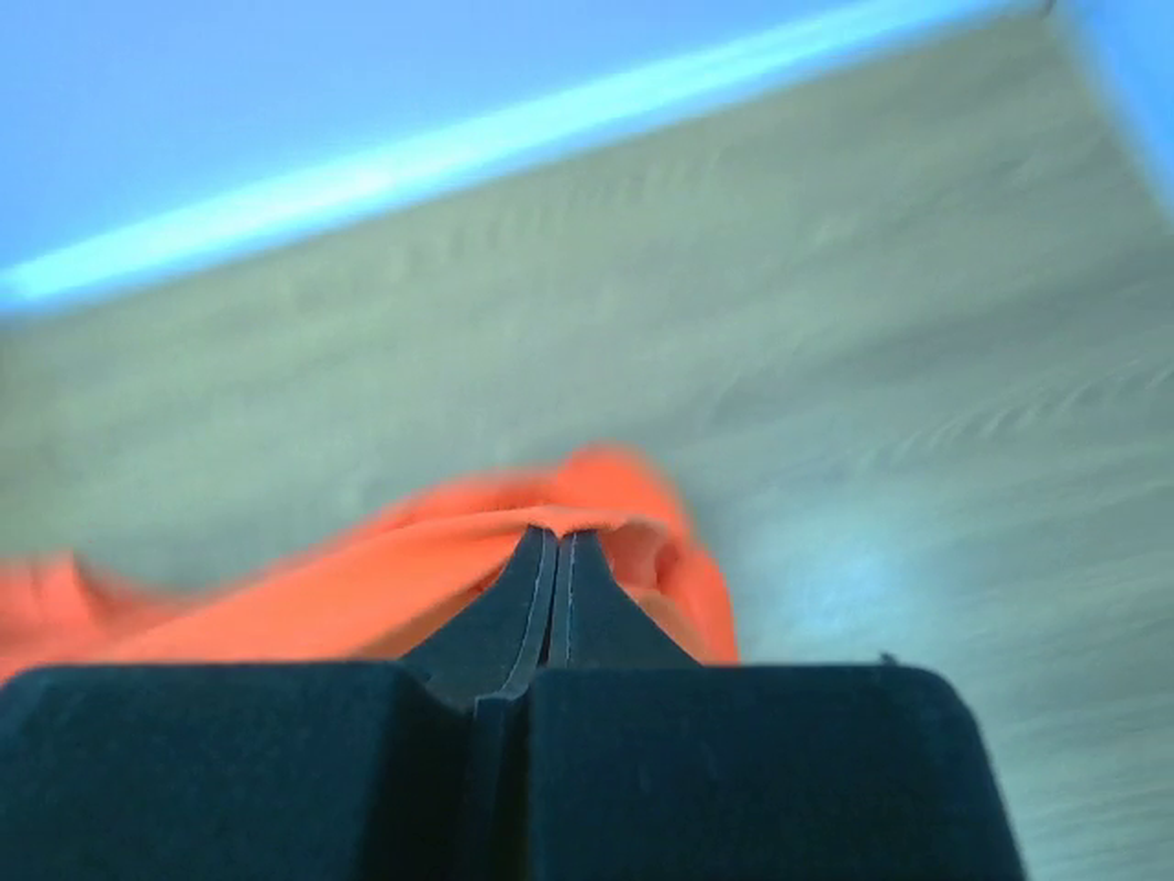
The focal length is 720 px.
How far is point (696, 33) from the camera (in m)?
0.527
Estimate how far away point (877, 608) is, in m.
0.411
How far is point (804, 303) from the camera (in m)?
0.482
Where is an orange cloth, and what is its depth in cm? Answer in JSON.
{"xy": [99, 623], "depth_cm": 47.6}
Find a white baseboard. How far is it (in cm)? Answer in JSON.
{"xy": [283, 210], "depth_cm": 58.6}
